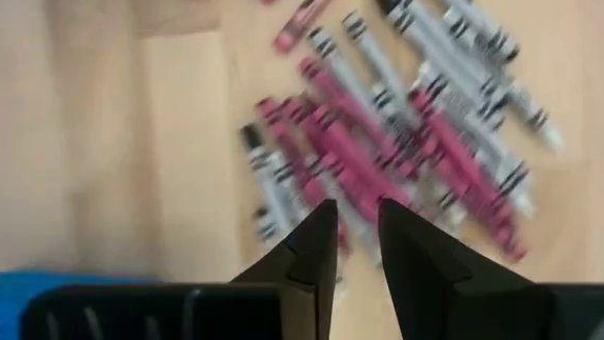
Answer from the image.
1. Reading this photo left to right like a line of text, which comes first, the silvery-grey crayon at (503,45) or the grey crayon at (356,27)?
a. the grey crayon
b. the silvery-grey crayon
a.
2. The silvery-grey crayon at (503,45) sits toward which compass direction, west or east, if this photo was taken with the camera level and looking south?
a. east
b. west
b.
